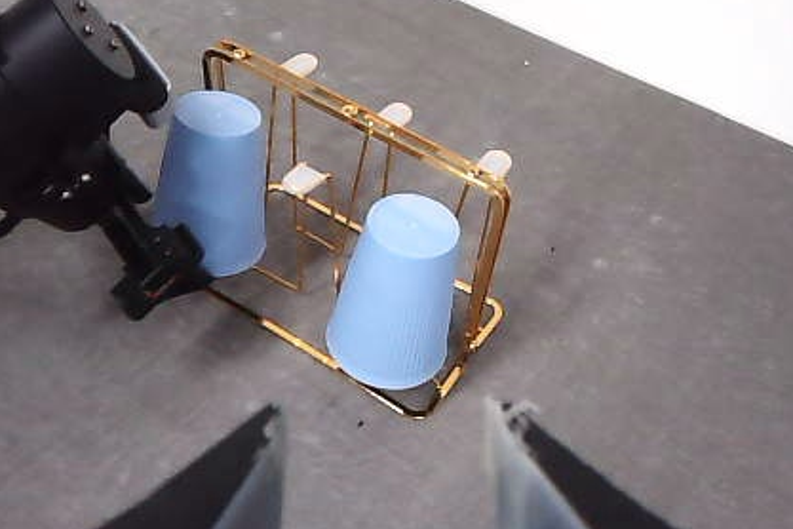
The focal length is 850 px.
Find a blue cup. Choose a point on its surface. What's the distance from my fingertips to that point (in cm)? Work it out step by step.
Where the fingertips would meet: at (402, 425), depth ~ 13.4 cm
Blue cup: at (390, 320), depth ~ 51.0 cm
Ahead = object depth - fingertip depth = 51.0 - 13.4 = 37.6 cm
Right of the fingertips ~ -0.7 cm
Down from the fingertips ~ 1.0 cm
Straight-line distance = sqrt(ahead**2 + right**2 + down**2) = sqrt(37.6**2 + (-0.7)**2 + 1.0**2) = 37.6 cm
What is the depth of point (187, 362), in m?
0.588
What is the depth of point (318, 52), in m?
0.849
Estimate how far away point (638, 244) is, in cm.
71.9
